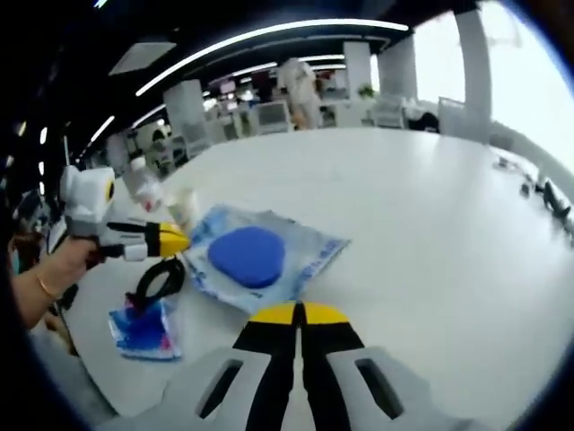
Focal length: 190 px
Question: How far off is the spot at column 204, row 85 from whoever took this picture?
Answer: 407 centimeters

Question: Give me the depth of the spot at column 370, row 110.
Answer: 252 centimeters

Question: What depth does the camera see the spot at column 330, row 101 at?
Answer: 264 centimeters

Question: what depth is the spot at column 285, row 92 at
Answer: 214 centimeters

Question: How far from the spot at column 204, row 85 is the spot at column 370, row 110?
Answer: 468 centimeters

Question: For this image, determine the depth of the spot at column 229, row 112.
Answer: 302 centimeters

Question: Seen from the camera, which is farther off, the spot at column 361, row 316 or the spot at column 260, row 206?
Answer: the spot at column 260, row 206

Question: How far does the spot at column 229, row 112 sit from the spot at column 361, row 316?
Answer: 378 centimeters

